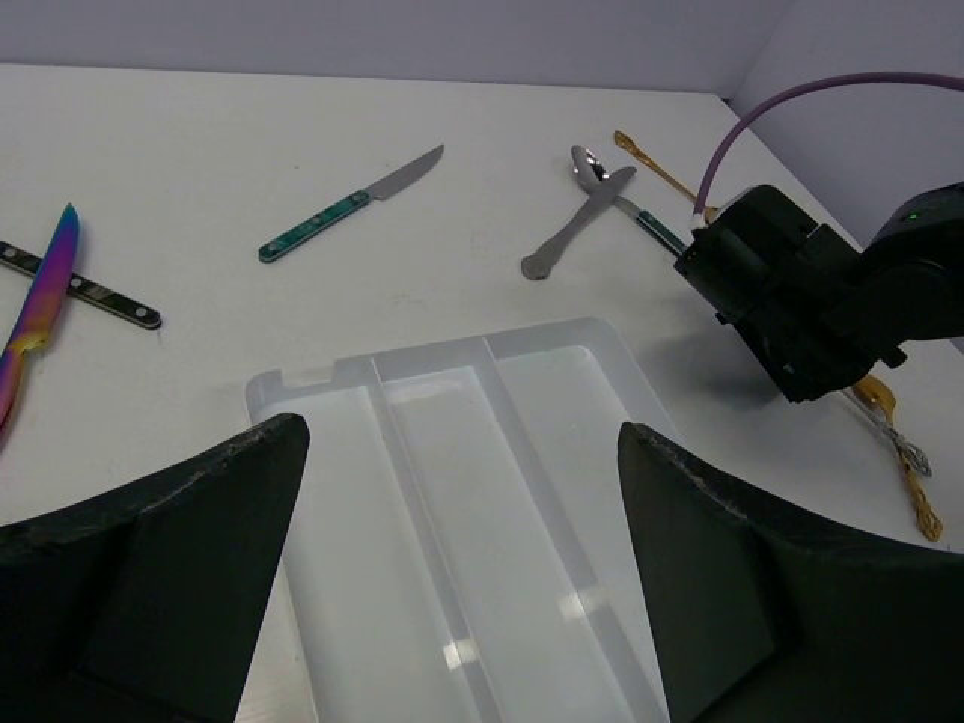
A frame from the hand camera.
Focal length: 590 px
The jaws are nearer to one of the white tray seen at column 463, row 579 and the iridescent purple knife, namely the white tray.
